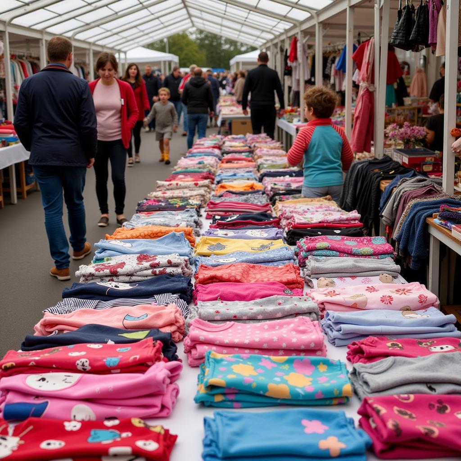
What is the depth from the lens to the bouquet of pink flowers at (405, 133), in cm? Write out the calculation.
Edge pixels: (385, 132), (426, 136)
Physical span across the line of sight ≈ 36.6 cm
Apparent span = √((426 − 385)² + (136 − 132)²) = 41 px
Focal length ≈ 560 px
Depth = focal length × physical span ÷ apparent span = 560 × 36.6 ÷ 41 = 499.9 cm
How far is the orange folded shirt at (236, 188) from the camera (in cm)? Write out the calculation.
Edge pixels: (214, 189), (263, 185)
Physical span across the line of sight ≈ 40.0 cm
Apparent span = √((263 − 214)² + (189 − 185)²) = 49 px
Depth = focal length × physical span ÷ apparent span = 560 × 40.0 ÷ 49 = 457.1 cm
